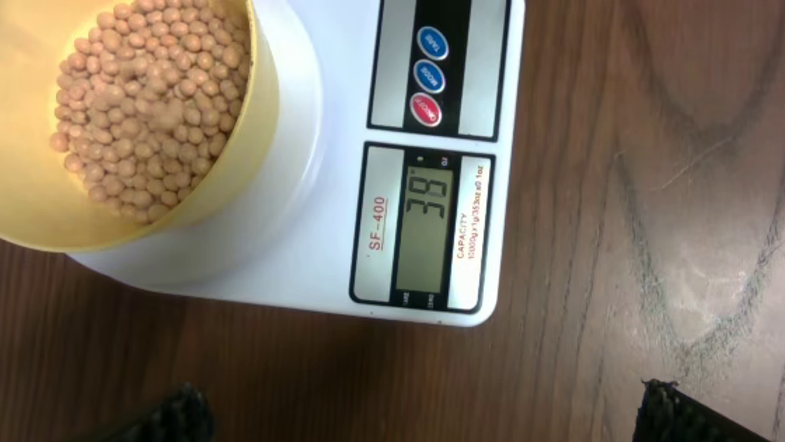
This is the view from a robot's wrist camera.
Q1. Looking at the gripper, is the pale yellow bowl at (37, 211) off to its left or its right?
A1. Left.

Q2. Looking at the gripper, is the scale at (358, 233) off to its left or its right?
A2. Left.

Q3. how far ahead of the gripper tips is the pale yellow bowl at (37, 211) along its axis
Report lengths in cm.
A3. 7.5 centimetres.

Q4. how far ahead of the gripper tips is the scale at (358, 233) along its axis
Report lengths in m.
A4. 0.108 metres.

